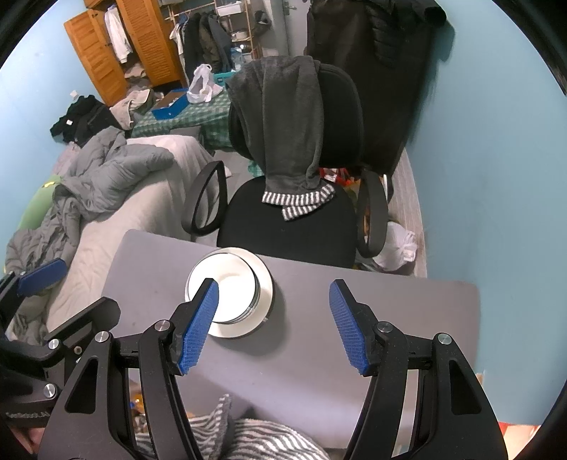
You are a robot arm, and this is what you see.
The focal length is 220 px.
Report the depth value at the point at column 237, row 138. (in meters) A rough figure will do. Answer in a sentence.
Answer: Seen from the camera, the point at column 237, row 138 lies at a depth of 0.68 meters.
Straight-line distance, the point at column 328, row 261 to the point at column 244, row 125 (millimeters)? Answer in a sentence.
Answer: distance from the point at column 328, row 261 to the point at column 244, row 125 is roughly 514 millimeters
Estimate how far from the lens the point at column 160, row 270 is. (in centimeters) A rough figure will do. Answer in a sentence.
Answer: Looking through the camera, the point at column 160, row 270 is about 45 centimeters away.
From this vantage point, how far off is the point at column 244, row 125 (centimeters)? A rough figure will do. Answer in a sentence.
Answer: The point at column 244, row 125 is at a depth of 65 centimeters.
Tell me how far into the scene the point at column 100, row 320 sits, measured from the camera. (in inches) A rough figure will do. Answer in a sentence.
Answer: From the lens, the point at column 100, row 320 is about 3 inches away.
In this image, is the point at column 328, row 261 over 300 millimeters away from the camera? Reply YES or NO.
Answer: YES
